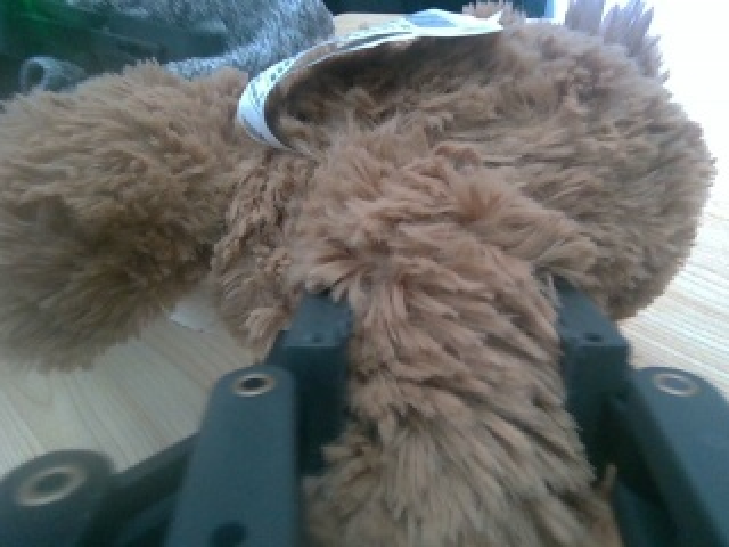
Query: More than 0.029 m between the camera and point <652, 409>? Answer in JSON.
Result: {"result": true}
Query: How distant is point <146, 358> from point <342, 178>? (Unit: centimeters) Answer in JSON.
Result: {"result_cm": 21.9}
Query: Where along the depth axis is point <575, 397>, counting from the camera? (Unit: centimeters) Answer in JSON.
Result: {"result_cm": 7.2}
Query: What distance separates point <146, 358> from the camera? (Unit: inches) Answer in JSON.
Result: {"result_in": 10.5}
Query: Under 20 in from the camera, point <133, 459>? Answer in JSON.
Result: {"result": true}
